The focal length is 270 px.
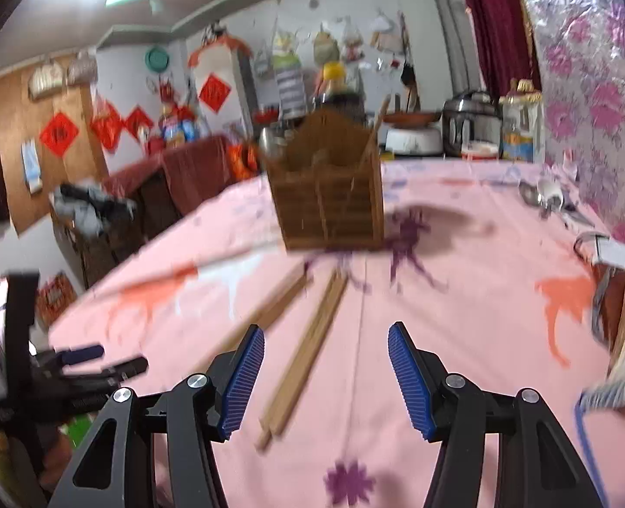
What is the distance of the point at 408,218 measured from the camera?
1.374 feet

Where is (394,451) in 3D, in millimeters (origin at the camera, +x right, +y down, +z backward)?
(51, 128, -132)

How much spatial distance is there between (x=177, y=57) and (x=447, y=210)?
11.713ft

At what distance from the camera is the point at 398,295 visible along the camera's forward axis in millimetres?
269

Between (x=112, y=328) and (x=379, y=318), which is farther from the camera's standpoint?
(x=112, y=328)

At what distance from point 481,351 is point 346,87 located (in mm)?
383

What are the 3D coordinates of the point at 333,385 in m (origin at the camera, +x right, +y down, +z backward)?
(0.016, 0.104, -0.193)

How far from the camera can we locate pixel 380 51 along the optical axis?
1889mm

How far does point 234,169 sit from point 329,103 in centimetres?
206.5

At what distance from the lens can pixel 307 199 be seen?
354 mm

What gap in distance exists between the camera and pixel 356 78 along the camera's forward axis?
2.09 metres

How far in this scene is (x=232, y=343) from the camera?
0.26 m

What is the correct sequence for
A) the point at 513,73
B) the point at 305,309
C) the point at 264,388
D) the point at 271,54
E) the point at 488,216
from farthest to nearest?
the point at 271,54, the point at 513,73, the point at 488,216, the point at 305,309, the point at 264,388

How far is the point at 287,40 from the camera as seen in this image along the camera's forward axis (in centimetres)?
203.9

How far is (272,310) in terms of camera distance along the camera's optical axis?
29.1 centimetres

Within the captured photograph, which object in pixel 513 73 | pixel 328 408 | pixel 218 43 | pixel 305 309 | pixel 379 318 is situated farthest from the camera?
pixel 218 43

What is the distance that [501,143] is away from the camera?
0.74 metres

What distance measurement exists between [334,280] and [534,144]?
2.517 feet

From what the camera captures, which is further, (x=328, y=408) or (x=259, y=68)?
(x=259, y=68)

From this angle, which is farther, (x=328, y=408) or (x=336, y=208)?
(x=336, y=208)

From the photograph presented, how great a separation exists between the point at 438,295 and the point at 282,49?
2.83 meters

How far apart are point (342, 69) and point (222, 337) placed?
403mm

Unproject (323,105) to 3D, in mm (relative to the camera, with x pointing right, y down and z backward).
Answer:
(14, -219, -350)
